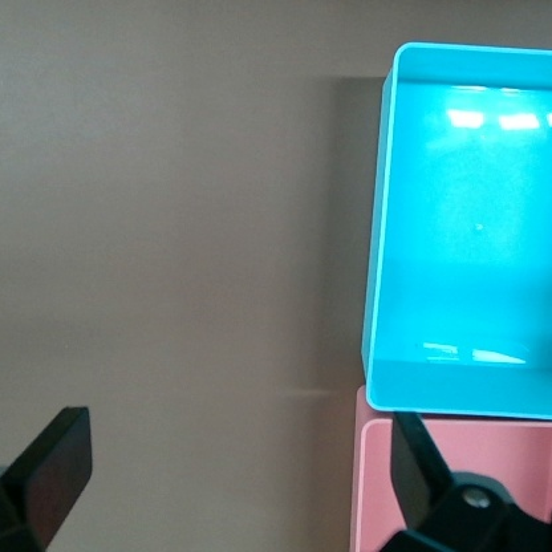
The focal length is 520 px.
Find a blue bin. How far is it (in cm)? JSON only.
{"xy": [524, 159], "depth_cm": 53.4}
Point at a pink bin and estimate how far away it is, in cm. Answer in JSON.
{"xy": [551, 465], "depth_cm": 56.8}
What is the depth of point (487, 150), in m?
0.533
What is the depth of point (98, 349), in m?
0.563
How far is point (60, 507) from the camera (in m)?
0.129
